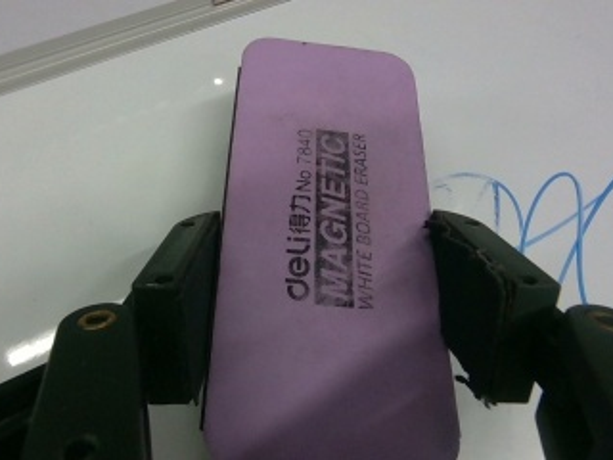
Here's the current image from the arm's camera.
sensor-to-purple whiteboard eraser at pixel [324, 259] distance - 9 cm
point [261, 117] depth (from camera) - 10 cm
the blue scribble at pixel [558, 225] depth from viewpoint - 14 cm
point [129, 227] camera depth - 13 cm
